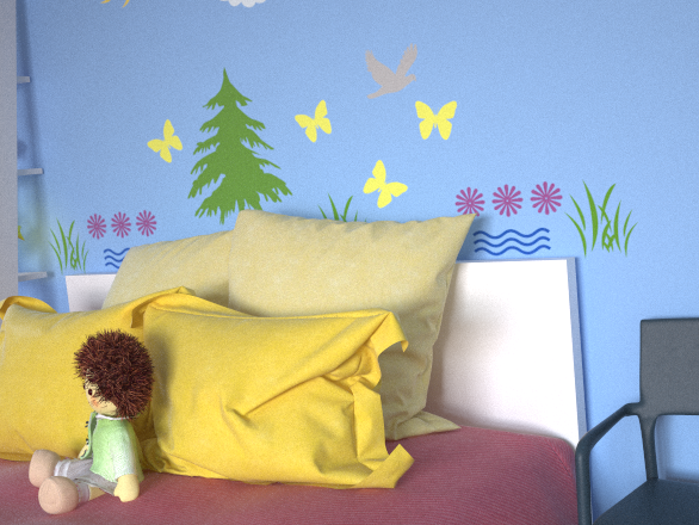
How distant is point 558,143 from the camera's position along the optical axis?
7.70ft

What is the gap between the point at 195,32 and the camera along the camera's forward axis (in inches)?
113

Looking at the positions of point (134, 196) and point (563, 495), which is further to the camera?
point (134, 196)

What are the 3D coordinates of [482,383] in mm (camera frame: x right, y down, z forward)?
(309, 281, 2431)

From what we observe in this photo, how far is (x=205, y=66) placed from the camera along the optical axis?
2856 mm

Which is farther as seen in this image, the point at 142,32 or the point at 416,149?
the point at 142,32

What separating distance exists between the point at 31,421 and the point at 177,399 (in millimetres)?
429

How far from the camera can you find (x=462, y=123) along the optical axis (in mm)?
2471

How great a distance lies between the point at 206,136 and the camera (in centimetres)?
289

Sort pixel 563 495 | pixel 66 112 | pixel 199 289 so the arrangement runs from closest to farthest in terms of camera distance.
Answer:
pixel 563 495 → pixel 199 289 → pixel 66 112

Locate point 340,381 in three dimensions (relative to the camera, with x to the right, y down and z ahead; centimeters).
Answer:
(-2, 23, 205)

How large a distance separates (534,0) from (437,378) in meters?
0.89

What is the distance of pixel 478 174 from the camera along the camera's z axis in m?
2.46

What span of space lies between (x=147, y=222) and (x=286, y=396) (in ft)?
3.92

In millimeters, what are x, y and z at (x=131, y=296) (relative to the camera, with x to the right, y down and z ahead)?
(-530, 84, 2626)

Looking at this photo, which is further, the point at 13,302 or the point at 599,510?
the point at 13,302

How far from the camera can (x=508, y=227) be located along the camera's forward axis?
8.00 ft

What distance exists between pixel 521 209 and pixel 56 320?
109 centimetres

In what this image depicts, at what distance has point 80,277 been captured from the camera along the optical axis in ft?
10.1

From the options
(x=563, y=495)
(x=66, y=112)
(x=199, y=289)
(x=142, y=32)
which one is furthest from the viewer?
(x=66, y=112)

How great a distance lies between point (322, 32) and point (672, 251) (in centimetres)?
102

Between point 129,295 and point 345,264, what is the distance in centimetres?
62

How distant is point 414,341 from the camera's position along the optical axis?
228cm
